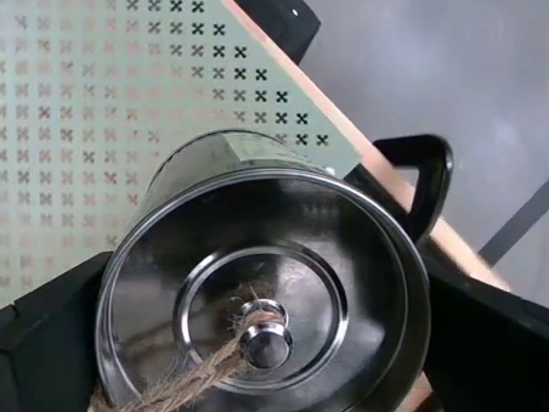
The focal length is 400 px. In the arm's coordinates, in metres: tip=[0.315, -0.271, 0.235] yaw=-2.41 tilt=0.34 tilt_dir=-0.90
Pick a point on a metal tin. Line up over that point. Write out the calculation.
Metal tin: pixel (267, 309)
Spot straight below the gripper: (268, 268)
Gap right in the picture ≈ -0.003 m
Gap up in the picture ≈ -0.004 m
Picture right, in the arm's axes = (cos(yaw), sin(yaw)) = (cos(-2.41), sin(-2.41)) = (-0.744, -0.668)
Picture up, in the arm's axes = (-sin(yaw), cos(yaw)) = (0.668, -0.744)
Move = gap right · picture right + gap up · picture up = -0.003 · (-0.744, -0.668) + (-0.004) · (0.668, -0.744) = (0.000, 0.005) m
Target = tip + move = (0.315, -0.271) + (0.000, 0.005) = (0.315, -0.266) m
Length of the move = √(0.000² + 0.005²) = 0.005 m
Lined up before moving (within 0.02 m)? 0.005 < 0.02, so yes
